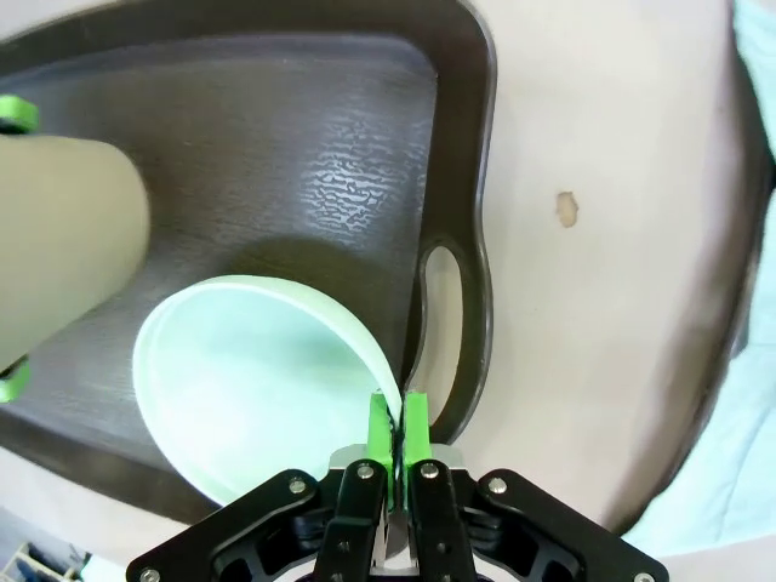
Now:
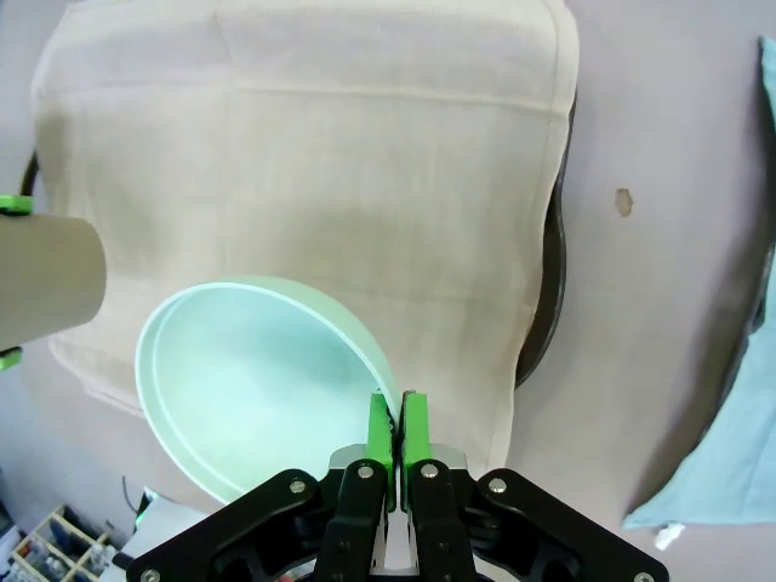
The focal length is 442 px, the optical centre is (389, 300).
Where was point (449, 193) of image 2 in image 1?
[336, 214]
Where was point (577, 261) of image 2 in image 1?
[510, 286]
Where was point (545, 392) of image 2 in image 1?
[481, 441]
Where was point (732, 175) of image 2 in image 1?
[702, 163]
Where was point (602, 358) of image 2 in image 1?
[548, 397]
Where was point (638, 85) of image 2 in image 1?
[579, 56]
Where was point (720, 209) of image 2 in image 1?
[689, 206]
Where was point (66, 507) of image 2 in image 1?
[29, 545]
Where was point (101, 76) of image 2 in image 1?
out of view
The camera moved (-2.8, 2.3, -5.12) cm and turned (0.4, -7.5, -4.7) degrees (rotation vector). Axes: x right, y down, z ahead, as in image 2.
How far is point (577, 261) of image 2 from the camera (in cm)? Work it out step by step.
Same point in image 1: (510, 286)
Lens distortion: too large to triangulate
Depth by eye ≈ 23.7 cm
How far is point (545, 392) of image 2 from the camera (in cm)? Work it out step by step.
Same point in image 1: (481, 441)
Lens distortion: too large to triangulate
Depth by eye ≈ 26.7 cm
